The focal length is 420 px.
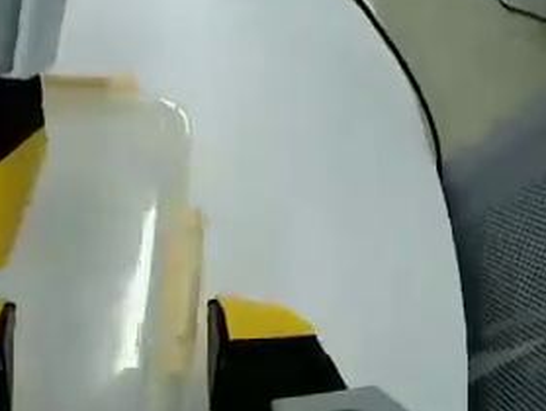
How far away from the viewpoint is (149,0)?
29.6 centimetres

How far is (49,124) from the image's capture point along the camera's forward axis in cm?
22.7

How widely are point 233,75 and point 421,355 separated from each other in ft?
0.719

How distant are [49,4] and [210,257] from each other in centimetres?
16.2

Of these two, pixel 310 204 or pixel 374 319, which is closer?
pixel 374 319

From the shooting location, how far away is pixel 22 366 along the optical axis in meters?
0.167

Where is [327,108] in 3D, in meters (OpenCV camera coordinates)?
(0.039, -0.064, 0.281)

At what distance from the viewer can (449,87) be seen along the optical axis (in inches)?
59.13

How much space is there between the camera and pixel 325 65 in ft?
0.986

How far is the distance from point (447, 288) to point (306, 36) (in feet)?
0.701

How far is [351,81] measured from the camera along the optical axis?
0.977ft

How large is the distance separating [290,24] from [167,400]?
0.915 feet

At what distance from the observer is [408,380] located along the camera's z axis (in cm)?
21.1

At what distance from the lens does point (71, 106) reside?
23.6 cm

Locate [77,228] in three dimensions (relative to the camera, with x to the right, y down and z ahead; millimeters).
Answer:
(-103, 15, 205)

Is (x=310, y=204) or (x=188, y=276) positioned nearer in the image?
(x=188, y=276)

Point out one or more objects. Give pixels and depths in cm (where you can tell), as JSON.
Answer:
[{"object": "white table", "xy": [296, 126], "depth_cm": 26.7}, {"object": "clear plastic food container", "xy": [91, 222]}]

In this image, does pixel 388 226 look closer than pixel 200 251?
No
